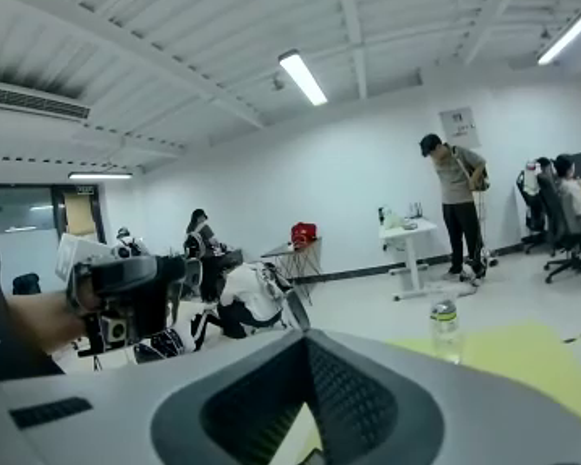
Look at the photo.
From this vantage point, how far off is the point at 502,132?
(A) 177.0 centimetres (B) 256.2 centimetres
(B) 256.2 centimetres
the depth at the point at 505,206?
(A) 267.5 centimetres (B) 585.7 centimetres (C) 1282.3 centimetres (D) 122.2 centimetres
(A) 267.5 centimetres
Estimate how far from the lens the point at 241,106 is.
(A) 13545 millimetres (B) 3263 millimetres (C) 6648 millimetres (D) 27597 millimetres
(B) 3263 millimetres
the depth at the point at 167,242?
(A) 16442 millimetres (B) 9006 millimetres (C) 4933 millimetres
(C) 4933 millimetres
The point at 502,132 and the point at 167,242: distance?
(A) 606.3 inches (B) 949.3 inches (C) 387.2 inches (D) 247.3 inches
(D) 247.3 inches
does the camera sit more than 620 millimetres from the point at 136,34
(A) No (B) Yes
(B) Yes
